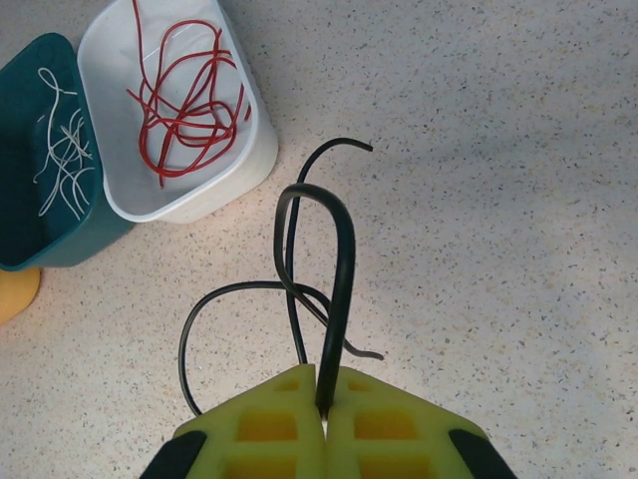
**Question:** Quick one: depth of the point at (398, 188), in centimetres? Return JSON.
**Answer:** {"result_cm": 32.3}

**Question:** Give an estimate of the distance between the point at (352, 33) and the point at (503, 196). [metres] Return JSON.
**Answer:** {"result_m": 0.208}

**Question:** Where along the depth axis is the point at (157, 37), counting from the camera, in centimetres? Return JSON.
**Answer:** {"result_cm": 43.0}

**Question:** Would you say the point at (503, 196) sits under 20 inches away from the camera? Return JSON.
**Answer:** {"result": true}

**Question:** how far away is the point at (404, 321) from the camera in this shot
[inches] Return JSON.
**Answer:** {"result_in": 11.9}

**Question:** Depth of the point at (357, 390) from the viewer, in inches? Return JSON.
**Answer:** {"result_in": 3.1}

